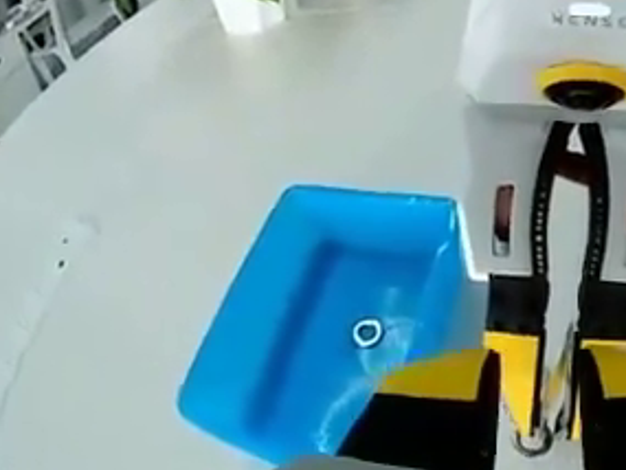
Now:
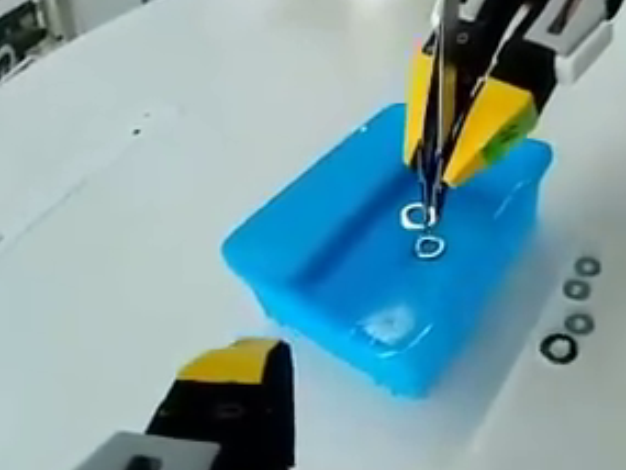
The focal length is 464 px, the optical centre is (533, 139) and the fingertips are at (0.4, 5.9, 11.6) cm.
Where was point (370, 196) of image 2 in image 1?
[293, 296]
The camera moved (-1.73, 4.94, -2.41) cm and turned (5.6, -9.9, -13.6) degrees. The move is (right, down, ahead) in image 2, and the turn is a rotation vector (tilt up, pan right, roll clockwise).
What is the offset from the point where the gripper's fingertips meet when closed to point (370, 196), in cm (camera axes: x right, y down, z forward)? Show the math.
Same point in image 1: (293, 296)
Lens distortion: too large to triangulate
Depth by eye ≈ 29.6 cm
Right of the camera ≈ -11.0 cm
Down from the camera ≈ 3.8 cm
Offset = (right, down, depth) - fingertips = (-11.0, 3.8, 29.6) - (0.4, 5.9, 11.6) = (-11.4, -2.1, 18.0) cm
If I closed now, would that point be between the fingertips? no
